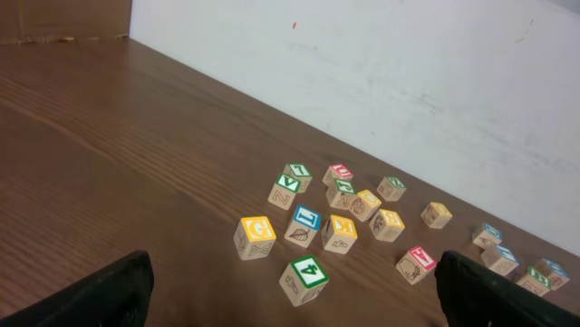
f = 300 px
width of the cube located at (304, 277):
41 millimeters
